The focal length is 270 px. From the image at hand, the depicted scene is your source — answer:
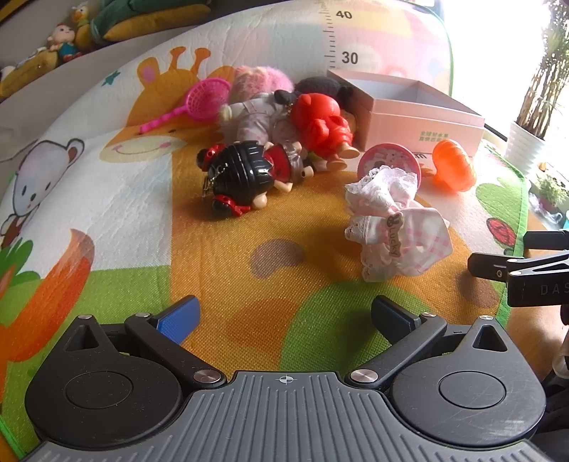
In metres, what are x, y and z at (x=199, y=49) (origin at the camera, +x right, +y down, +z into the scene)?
(-0.144, -0.312, 0.350)

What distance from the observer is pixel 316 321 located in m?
0.147

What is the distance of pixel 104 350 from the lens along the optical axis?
0.204ft

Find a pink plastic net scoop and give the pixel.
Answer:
[199,101]

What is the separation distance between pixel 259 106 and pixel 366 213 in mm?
188

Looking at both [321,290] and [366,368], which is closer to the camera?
[366,368]

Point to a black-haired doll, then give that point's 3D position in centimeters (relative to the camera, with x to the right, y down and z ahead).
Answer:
(242, 176), at (-3.2, -4.4, 19.5)

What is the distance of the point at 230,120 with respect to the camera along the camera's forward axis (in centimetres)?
28.2

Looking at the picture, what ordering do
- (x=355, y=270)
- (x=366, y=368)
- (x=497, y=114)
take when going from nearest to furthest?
1. (x=366, y=368)
2. (x=355, y=270)
3. (x=497, y=114)

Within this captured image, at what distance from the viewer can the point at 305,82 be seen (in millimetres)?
307

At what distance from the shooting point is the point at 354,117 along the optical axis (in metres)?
0.298

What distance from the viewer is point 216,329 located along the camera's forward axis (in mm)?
143

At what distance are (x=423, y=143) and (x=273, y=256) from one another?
25.6 centimetres

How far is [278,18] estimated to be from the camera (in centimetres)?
35.8

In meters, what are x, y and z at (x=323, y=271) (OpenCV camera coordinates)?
(0.025, 0.024, 0.174)

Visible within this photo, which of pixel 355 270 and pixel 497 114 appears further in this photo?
pixel 497 114

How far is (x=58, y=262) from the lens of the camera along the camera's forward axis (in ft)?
0.565

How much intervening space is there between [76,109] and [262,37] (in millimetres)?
370

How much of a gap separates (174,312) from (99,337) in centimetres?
4.4
